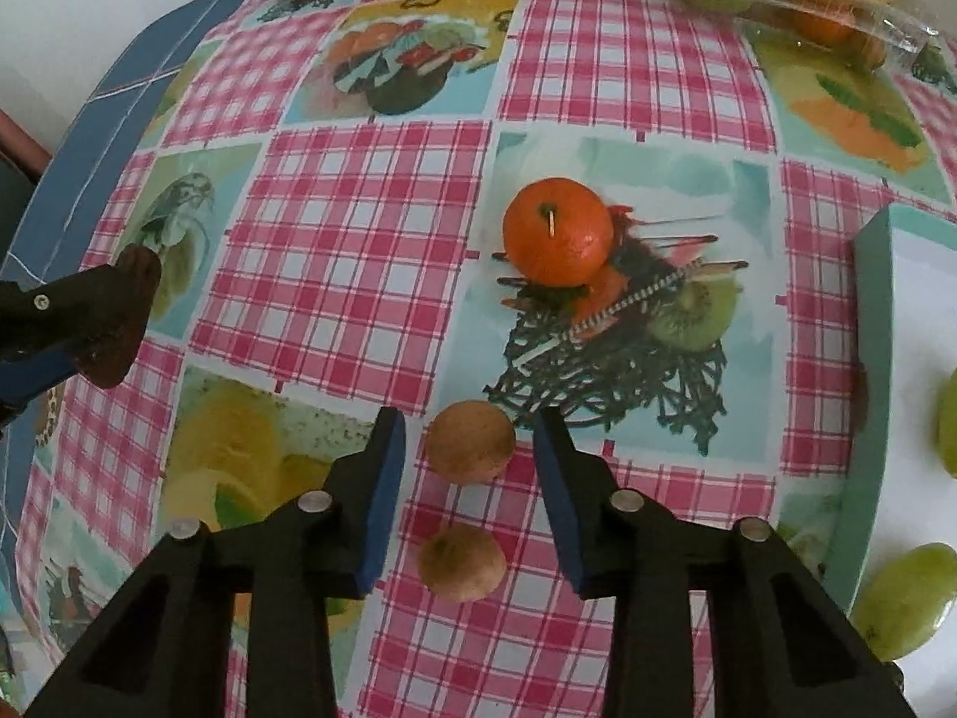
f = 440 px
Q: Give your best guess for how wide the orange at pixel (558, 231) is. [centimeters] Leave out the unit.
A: 3.6
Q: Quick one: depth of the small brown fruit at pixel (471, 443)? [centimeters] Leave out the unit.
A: 11.2
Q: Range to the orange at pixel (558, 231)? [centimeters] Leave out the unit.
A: 12.7
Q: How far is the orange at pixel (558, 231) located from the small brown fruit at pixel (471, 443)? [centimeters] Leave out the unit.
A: 6.6
